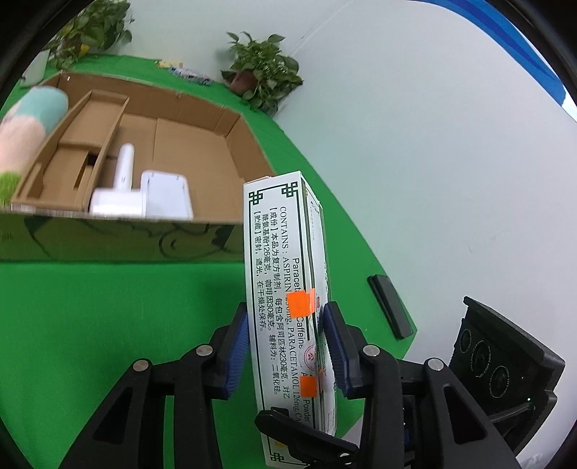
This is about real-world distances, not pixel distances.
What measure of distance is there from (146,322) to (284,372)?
136 mm

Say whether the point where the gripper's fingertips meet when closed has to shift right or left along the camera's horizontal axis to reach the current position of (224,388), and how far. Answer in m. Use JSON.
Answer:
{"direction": "left", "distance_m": 0.022}

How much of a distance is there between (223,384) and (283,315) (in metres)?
0.049

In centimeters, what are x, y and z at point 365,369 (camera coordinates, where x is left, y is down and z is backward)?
(-2.9, 4.6, -7.1)

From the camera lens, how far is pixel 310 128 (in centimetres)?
78.1

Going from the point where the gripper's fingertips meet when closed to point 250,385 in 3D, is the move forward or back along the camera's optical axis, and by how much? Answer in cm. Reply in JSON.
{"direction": "forward", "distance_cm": 5.4}

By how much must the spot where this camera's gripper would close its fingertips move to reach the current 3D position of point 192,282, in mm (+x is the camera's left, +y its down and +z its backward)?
(101, 2, -85)

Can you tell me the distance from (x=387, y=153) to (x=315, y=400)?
2.215 ft

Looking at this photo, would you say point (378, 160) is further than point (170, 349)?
Yes

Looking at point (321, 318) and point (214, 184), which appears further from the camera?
point (214, 184)

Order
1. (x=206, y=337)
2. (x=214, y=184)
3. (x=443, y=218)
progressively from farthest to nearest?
1. (x=443, y=218)
2. (x=214, y=184)
3. (x=206, y=337)

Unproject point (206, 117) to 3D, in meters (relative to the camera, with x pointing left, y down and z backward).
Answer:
(0.177, -0.280, -0.390)

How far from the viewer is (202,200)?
0.958 ft

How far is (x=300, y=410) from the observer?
94 millimetres

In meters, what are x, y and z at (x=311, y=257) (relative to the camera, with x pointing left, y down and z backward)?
(-0.011, 0.005, -0.109)

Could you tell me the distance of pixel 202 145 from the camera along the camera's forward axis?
374 mm

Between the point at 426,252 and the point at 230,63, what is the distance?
47.32 inches

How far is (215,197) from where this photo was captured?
31.3cm

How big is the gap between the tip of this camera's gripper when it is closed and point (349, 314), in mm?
260

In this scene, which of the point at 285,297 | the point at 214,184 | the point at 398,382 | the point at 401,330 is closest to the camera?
the point at 398,382

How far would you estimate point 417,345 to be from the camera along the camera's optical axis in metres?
0.518

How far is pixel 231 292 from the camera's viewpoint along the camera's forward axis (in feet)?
0.792

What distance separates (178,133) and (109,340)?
1.240 feet

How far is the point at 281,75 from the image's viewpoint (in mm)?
756

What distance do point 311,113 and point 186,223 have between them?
0.821 metres

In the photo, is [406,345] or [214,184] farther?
[406,345]

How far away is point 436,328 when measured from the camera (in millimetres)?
487
